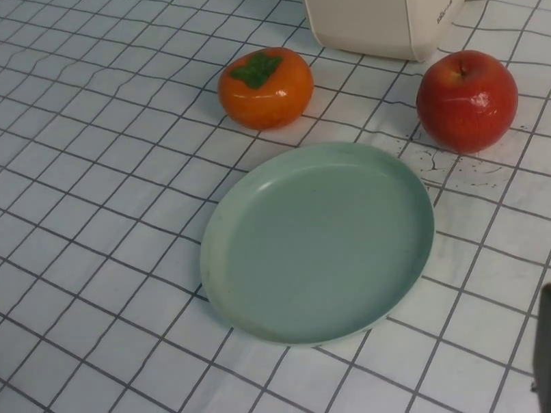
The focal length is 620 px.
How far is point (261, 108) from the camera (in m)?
0.548
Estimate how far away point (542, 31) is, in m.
0.597
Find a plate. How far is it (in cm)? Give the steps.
Pixel: (319, 241)
Edges: (201, 280), (432, 207)
Apparent span = √((432 - 201)² + (280 - 207)²) = 242 px
Actual span ≈ 18.6 cm
Depth = focal length × actual span / apparent span = 620 × 18.6 / 242 = 47.7 cm
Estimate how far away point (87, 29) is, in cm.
79.7
